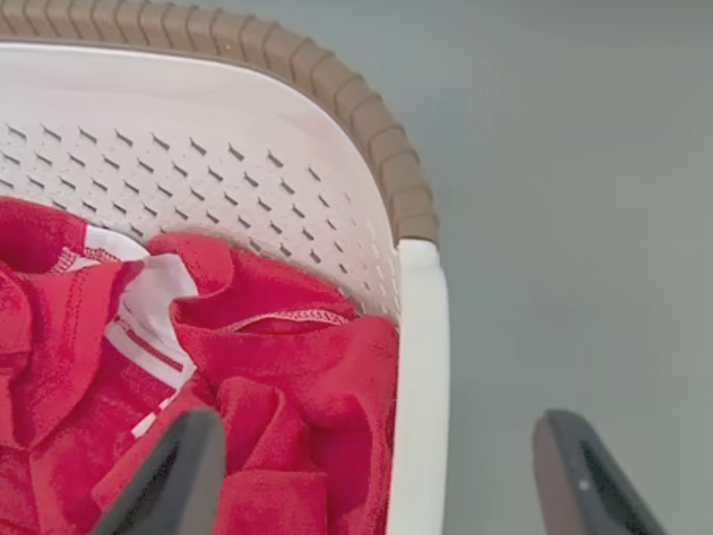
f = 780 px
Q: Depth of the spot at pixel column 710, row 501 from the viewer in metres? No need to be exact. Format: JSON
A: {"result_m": 0.23}
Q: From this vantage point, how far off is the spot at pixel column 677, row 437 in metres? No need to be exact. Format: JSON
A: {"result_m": 0.24}
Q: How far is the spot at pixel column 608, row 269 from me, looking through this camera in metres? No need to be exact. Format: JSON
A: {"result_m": 0.26}
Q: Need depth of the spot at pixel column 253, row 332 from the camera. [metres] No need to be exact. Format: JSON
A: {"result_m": 0.26}
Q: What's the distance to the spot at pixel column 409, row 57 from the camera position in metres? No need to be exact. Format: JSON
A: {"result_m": 0.30}
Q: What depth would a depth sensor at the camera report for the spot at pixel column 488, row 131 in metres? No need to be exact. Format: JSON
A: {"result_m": 0.29}
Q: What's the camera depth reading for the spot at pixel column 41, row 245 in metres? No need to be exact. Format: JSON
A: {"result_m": 0.27}
